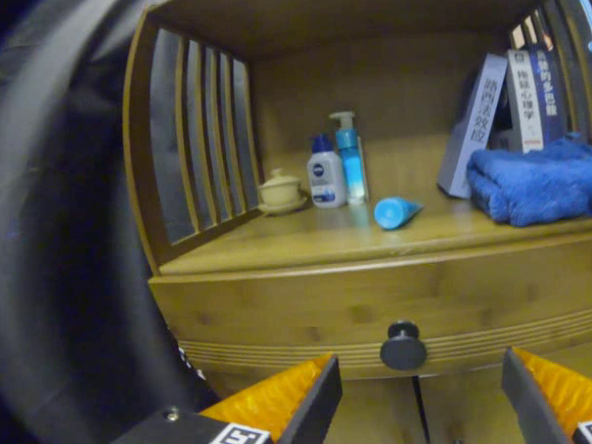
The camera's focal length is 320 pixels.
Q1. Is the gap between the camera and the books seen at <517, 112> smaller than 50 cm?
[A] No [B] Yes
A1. B

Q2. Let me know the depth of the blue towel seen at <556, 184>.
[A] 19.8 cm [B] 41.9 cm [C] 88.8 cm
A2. A

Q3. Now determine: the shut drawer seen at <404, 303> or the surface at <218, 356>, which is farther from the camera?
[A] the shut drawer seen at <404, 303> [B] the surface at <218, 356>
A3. B

